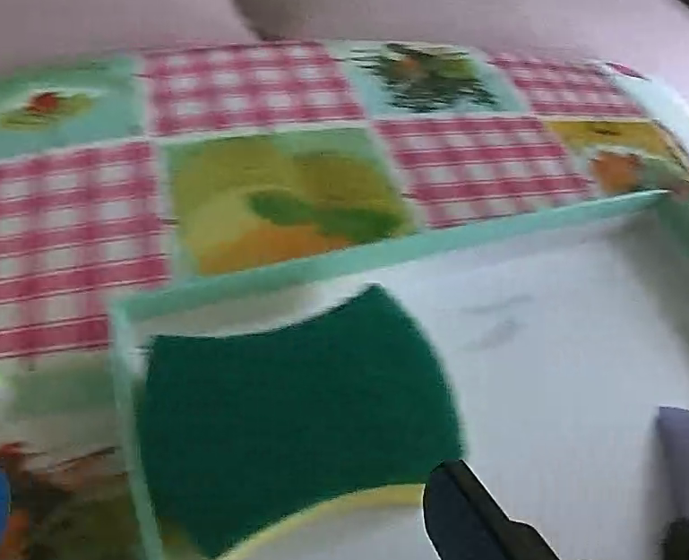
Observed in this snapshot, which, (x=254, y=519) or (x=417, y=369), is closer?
(x=254, y=519)

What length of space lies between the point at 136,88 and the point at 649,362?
0.316m

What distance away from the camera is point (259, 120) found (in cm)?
29.6

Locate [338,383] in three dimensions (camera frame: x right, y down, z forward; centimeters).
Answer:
(-0.2, 3.3, 17.2)

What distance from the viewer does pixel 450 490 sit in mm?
103

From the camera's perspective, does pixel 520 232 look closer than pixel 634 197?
Yes

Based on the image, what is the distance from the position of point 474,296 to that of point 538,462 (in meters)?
0.077

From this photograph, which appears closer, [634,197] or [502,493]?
[502,493]

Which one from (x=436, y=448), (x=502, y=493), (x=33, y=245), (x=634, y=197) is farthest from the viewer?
(x=634, y=197)

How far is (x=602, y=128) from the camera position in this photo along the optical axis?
357 mm

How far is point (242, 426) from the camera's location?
158 mm

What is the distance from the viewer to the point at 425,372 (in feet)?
0.589

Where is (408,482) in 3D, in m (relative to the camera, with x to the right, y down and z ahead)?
(0.021, 0.060, 0.157)

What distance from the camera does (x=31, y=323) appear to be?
0.198m

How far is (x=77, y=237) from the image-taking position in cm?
22.8

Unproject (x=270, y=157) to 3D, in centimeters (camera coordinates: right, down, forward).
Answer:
(-3.7, -6.4, 27.9)

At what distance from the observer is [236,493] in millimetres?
146

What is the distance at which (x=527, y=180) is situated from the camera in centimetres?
30.4

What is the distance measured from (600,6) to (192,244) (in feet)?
1.934

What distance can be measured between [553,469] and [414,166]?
0.558 feet

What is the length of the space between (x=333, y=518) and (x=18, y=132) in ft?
0.858

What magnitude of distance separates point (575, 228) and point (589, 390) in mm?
80

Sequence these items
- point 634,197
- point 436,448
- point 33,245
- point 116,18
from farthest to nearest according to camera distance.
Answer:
1. point 116,18
2. point 634,197
3. point 33,245
4. point 436,448
